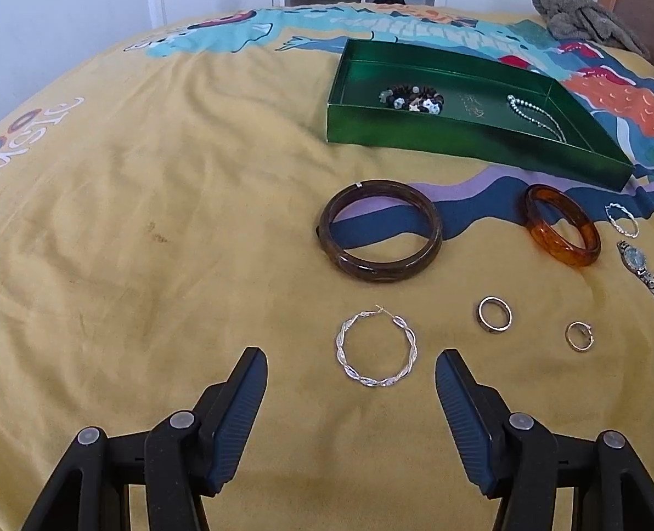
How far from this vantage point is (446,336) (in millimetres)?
160

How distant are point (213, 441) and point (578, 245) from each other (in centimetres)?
25.2

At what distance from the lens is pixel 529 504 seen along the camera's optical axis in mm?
43

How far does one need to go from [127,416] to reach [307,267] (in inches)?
4.99

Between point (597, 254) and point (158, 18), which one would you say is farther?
point (158, 18)

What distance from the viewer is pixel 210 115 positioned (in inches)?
11.76

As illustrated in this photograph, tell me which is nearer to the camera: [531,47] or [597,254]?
[597,254]

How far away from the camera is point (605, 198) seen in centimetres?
23.0

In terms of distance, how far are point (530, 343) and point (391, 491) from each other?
103mm

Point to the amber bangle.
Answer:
[562, 233]

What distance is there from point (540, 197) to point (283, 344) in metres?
0.218

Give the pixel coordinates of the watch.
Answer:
(643, 271)

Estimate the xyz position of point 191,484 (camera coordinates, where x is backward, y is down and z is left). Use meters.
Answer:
(-0.056, 0.045, 0.029)

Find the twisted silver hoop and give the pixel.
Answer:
(378,353)

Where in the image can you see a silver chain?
(536,114)

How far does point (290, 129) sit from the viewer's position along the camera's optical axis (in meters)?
0.277

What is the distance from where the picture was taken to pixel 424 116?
231 millimetres

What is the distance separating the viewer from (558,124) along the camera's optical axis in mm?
306

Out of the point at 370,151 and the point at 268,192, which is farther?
the point at 370,151

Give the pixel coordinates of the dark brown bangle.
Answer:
(379,238)

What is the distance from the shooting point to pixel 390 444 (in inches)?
5.05

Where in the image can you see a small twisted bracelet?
(622, 219)

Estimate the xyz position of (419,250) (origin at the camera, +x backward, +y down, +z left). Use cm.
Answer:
(-19.4, -0.9, -5.5)
